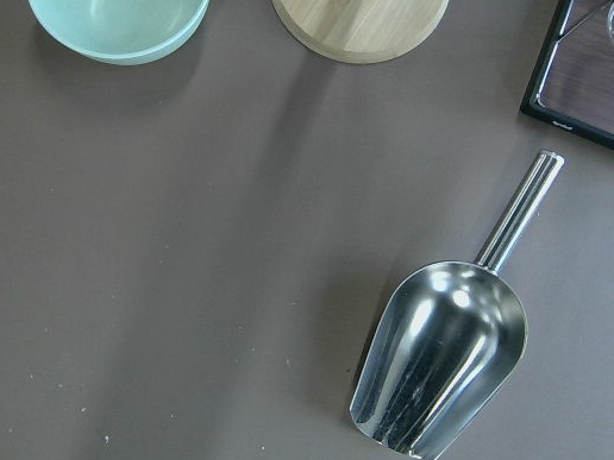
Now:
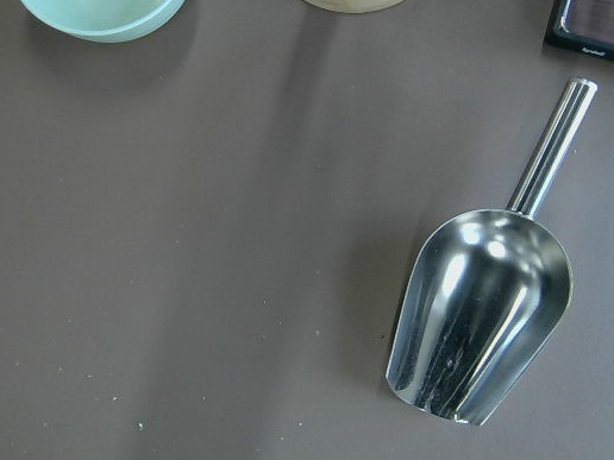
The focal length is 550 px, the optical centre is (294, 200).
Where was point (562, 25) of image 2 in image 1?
[537, 98]
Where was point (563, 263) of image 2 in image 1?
[520, 318]
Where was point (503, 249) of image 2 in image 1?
[467, 298]
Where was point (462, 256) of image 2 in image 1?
[429, 301]
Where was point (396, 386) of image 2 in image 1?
[358, 419]
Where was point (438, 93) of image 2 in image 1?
[420, 146]
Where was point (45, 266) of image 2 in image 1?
[27, 274]
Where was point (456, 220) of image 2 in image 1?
[427, 268]
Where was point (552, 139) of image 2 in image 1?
[521, 203]
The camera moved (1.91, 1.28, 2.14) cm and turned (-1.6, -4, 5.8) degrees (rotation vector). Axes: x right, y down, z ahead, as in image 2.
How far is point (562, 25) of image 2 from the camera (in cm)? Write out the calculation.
Same point in image 1: (537, 98)
Lens distortion: small
With the camera's turn undone = (537, 98) rotated by (1.6, 4, -5.8) degrees = (573, 51)
Parallax in y = 51 - 25 = 26 px
Pixels from centre = 51 - 200 = -149 px
Depth = (focal length × move down - pixels from centre × move ahead) / parallax = (550 × 1.28 - (-149) × 2.14) / 26 = (704 - (-318.86)) / 26 = 1022.86 / 26 = 39.3 cm
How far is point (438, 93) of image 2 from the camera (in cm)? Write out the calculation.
Same point in image 1: (420, 146)
Lens distortion: small
With the camera's turn undone = (420, 146) rotated by (1.6, 4, -5.8) degrees = (455, 115)
Parallax in y = 115 - 93 = 22 px
Pixels from centre = 115 - 200 = -85 px
Depth = (focal length × move down - pixels from centre × move ahead) / parallax = (550 × 1.28 - (-85) × 2.14) / 22 = (704 - (-181.9)) / 22 = 885.9 / 22 = 40.3 cm
